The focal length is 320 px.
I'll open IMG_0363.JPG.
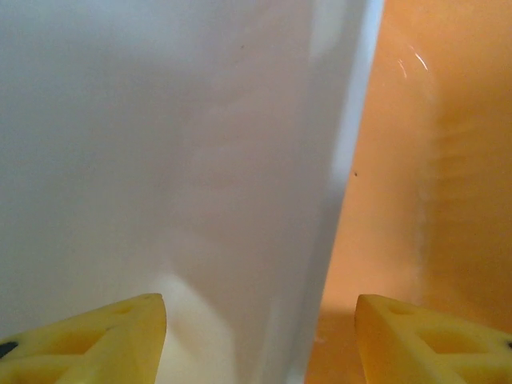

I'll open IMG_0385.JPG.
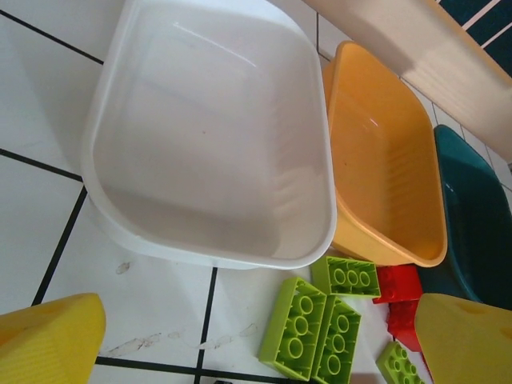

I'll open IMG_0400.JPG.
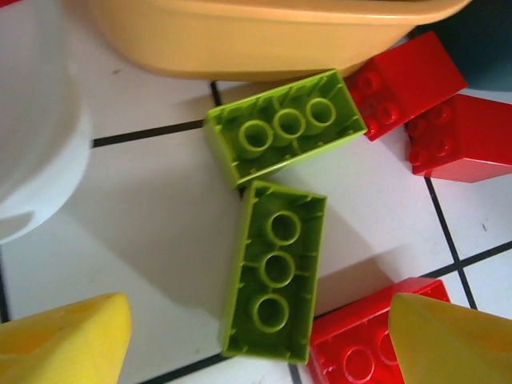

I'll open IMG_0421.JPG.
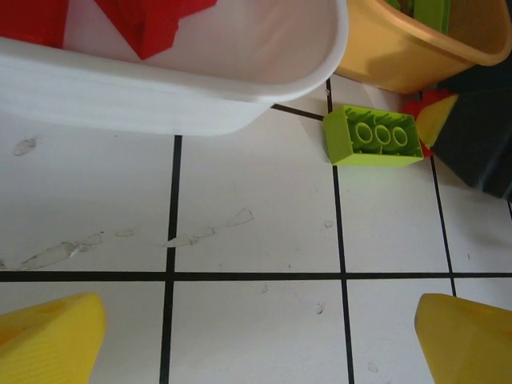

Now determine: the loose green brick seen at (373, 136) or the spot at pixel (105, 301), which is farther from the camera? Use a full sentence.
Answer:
Of the loose green brick seen at (373, 136) and the spot at pixel (105, 301), the one sitting further away is the loose green brick seen at (373, 136).
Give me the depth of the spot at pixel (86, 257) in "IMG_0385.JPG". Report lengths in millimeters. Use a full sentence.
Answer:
Measured from the camera, the spot at pixel (86, 257) in "IMG_0385.JPG" is 189 mm away.
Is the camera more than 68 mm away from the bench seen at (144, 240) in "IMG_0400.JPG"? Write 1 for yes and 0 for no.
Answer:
1
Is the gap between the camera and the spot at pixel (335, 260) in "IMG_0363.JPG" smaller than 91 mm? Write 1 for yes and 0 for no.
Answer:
0
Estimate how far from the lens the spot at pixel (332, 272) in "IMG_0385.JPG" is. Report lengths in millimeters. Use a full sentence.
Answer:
By my estimate, the spot at pixel (332, 272) in "IMG_0385.JPG" is 266 mm from the camera.
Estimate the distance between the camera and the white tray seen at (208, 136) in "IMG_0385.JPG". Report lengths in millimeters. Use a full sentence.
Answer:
The white tray seen at (208, 136) in "IMG_0385.JPG" lies at roughly 270 mm from the camera.
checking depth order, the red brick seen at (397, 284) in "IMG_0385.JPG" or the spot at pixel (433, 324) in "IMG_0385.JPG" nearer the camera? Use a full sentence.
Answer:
In the depth comparison of the red brick seen at (397, 284) in "IMG_0385.JPG" and the spot at pixel (433, 324) in "IMG_0385.JPG", the closer one is the spot at pixel (433, 324) in "IMG_0385.JPG".
